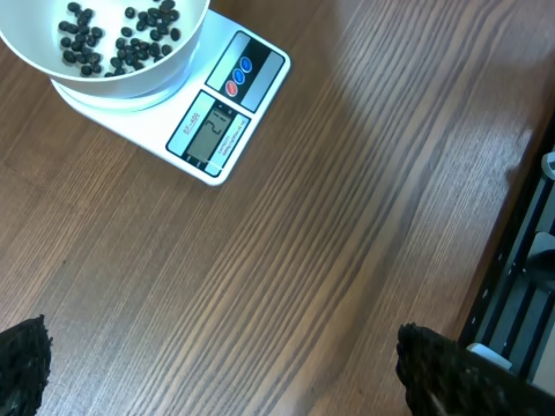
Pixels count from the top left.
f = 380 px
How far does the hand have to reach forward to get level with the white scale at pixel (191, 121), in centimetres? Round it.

Still 27 centimeters.

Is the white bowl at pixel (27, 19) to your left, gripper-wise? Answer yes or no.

yes

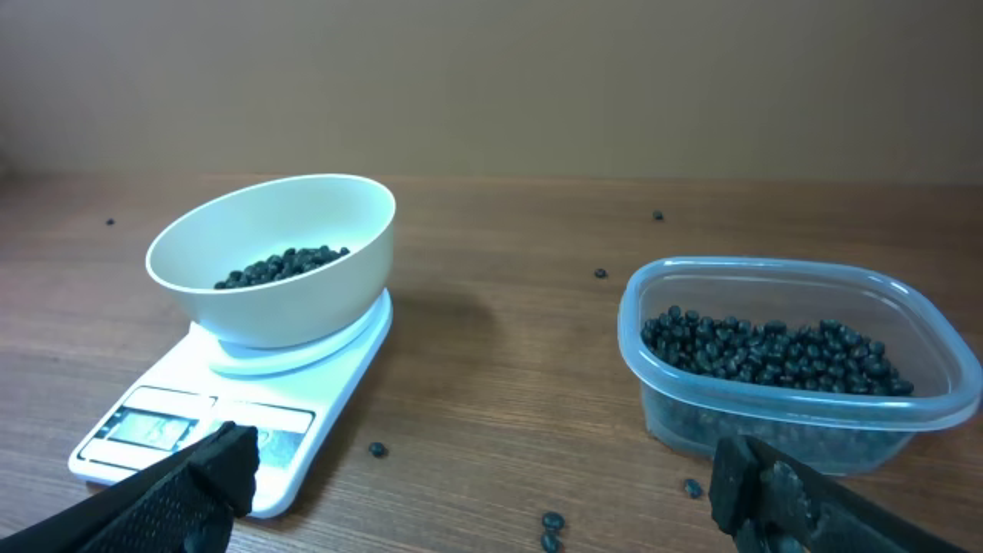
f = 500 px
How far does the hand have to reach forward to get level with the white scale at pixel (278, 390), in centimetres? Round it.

Still 19 centimeters.

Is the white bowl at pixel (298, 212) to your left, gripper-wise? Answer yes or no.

yes

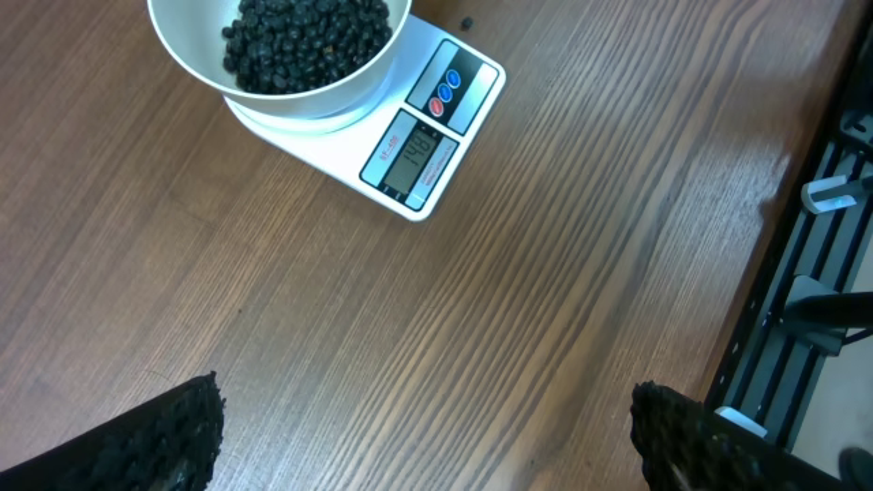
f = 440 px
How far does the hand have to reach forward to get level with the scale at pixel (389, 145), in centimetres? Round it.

Still 27 centimeters.

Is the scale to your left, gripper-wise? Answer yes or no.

yes

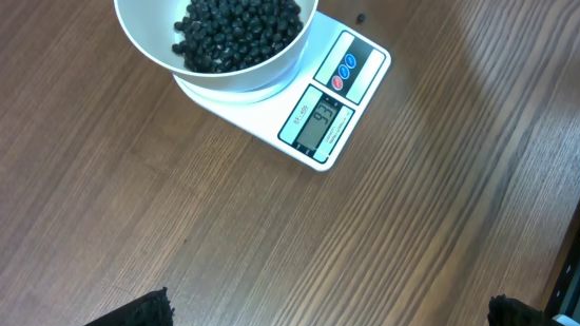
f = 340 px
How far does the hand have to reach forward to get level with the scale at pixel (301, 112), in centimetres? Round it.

Still 27 centimeters.

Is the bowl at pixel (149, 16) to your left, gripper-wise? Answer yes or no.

yes

